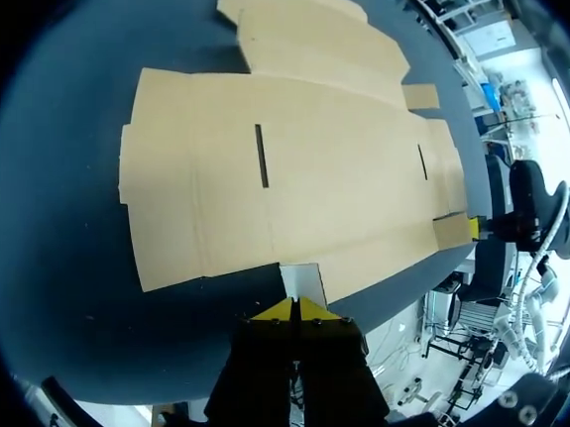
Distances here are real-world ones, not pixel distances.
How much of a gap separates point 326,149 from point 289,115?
38 millimetres

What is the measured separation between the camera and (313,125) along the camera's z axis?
150 mm

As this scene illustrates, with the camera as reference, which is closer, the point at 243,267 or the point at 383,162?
the point at 243,267

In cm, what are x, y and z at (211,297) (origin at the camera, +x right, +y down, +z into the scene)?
(-4.5, 5.1, 11.5)

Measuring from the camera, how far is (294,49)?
149 mm

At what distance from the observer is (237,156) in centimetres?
12.6

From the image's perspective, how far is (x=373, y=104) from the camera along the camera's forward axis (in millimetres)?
180

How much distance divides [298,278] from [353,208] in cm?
7.5

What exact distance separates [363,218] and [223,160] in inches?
4.54

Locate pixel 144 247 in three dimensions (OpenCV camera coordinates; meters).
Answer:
(-0.083, 0.018, 0.101)

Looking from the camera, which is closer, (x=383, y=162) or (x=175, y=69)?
(x=175, y=69)

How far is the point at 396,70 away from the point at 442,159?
0.14 metres

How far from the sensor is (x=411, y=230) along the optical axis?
18.9 cm

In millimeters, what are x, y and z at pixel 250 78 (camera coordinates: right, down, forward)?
(-27, -102, 132)

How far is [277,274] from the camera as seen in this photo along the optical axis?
131 millimetres

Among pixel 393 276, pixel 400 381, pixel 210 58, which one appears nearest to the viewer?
pixel 210 58

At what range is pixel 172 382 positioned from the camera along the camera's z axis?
0.10 metres

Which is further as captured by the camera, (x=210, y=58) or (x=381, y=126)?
(x=381, y=126)

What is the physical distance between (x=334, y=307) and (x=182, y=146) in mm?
157

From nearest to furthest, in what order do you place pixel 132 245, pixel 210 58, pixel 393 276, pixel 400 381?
pixel 132 245 < pixel 210 58 < pixel 393 276 < pixel 400 381

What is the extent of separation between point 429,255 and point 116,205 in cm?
29.7

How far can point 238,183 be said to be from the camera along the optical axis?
126mm

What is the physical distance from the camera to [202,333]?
11.0 centimetres
